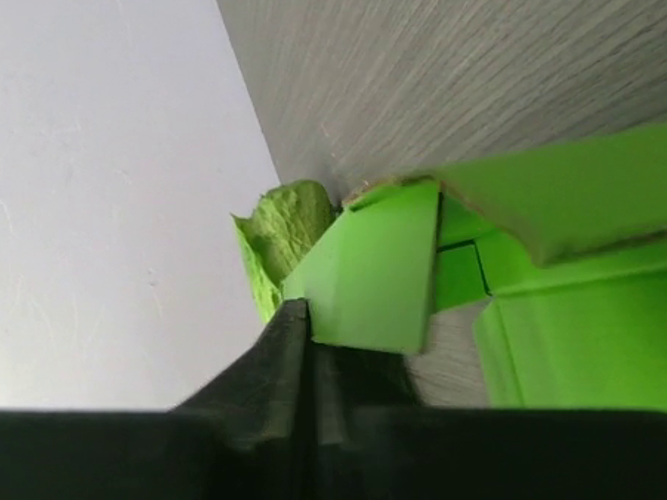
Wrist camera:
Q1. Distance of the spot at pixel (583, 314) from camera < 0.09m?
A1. no

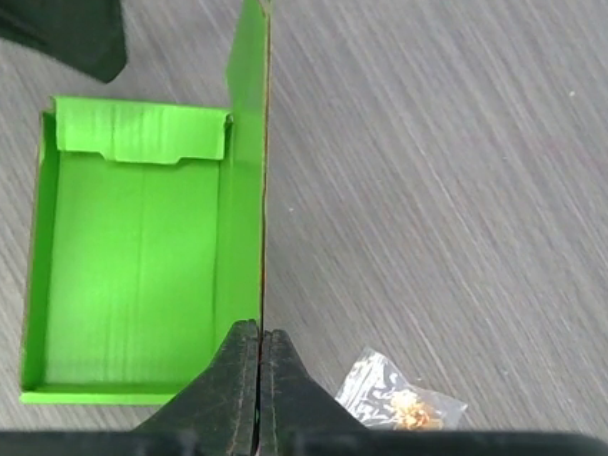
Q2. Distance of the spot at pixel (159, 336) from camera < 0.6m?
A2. yes

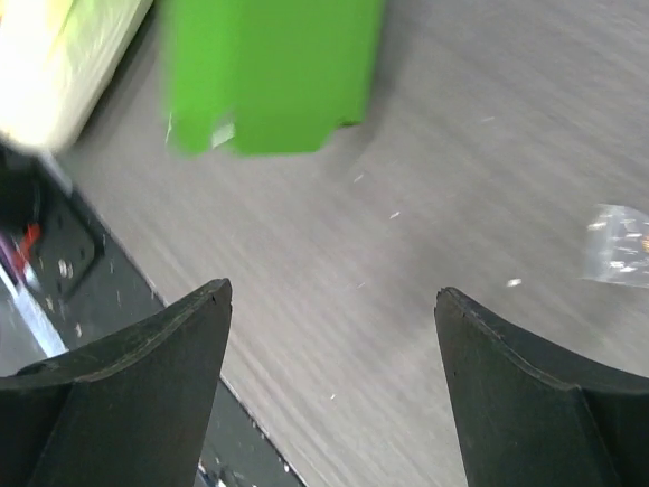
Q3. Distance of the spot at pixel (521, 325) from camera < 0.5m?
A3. yes

